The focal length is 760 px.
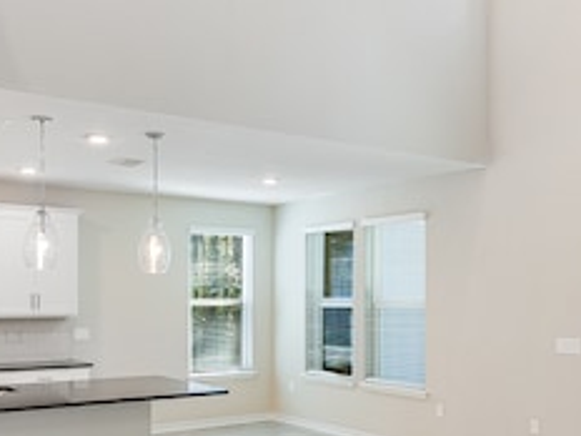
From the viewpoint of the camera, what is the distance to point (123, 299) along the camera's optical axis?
8.08 metres

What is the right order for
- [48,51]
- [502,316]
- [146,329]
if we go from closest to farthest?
1. [48,51]
2. [502,316]
3. [146,329]

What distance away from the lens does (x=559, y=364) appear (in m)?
6.02

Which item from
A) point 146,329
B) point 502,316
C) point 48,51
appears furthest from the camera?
point 146,329

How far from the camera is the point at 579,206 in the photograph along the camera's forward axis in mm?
5998

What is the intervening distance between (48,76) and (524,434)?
462 centimetres

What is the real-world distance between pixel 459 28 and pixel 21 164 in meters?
3.88

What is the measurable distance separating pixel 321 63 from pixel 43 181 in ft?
10.5

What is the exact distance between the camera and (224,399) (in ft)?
28.5

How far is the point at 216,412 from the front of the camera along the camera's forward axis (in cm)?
860

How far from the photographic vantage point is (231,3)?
519 cm

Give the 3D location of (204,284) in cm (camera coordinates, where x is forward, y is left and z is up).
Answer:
(883, 101, -80)

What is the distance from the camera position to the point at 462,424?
22.2 feet

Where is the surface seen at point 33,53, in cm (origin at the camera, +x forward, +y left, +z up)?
(433, 143, 90)

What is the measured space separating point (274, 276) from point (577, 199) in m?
4.16

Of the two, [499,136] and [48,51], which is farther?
[499,136]

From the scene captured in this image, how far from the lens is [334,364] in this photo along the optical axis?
8.38 m

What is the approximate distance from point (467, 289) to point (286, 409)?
121 inches

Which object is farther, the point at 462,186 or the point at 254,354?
the point at 254,354

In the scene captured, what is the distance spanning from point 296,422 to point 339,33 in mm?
4726

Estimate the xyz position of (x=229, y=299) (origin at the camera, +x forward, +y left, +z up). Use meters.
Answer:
(9.02, 0.73, -1.00)

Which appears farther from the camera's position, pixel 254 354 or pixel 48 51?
pixel 254 354

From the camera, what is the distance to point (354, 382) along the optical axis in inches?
313
